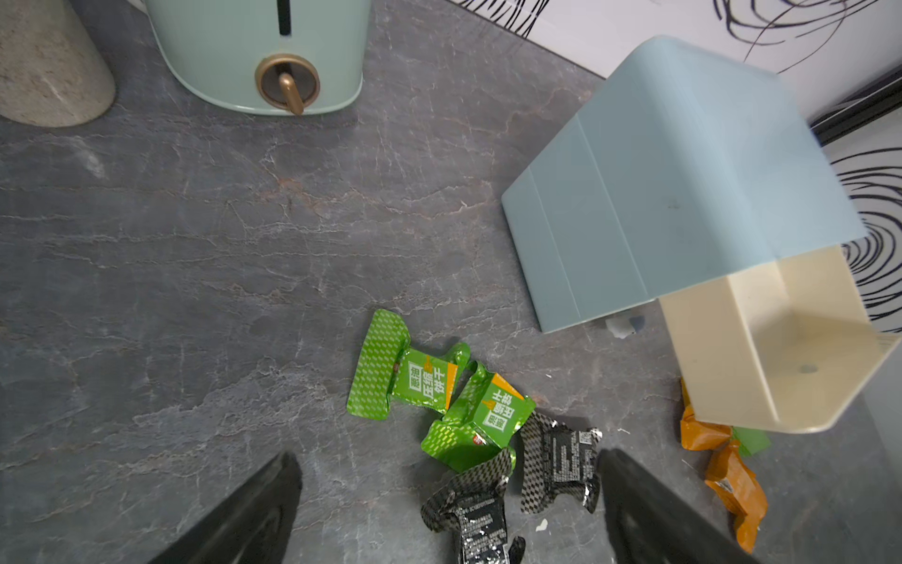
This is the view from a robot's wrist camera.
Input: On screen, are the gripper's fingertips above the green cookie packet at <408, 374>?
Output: No.
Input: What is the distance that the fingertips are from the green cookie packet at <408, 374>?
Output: Looks like 12.0 cm.
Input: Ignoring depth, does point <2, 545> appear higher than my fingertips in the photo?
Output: No.
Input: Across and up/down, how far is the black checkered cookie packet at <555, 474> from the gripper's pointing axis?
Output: You'd move 8.0 cm to the right and 13.5 cm down.
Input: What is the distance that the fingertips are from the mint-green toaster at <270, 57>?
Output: Looks like 23.2 cm.
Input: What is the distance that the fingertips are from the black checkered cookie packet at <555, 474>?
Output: Looks like 17.9 cm.
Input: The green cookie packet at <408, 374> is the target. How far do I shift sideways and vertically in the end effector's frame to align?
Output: To line the gripper up with the green cookie packet at <408, 374> in its own frame, it should move 2.6 cm to the left and 5.9 cm down.
